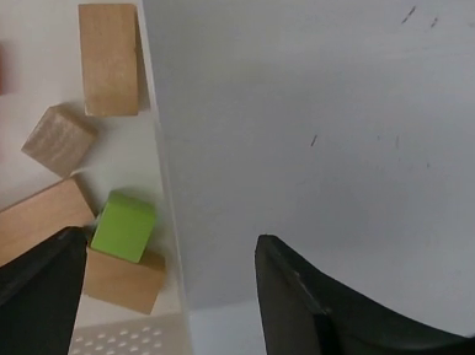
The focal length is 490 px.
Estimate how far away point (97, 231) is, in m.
0.235
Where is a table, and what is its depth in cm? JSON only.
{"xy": [347, 71], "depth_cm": 25.4}
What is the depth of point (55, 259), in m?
0.119
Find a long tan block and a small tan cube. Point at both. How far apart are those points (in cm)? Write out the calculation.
Long tan block: at (19, 231), depth ≈ 25.0 cm
Small tan cube: at (59, 139), depth ≈ 23.1 cm
Difference in the image plane ≈ 5.3 cm
Depth difference = 25.0 − 23.1 = 1.9 cm
Total distance = √(difference in the image plane² + depth difference²) = √(5.3² + 1.9²) = 5.6 cm
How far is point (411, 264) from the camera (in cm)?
27.9
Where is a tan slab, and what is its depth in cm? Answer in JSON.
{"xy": [110, 59], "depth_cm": 22.1}
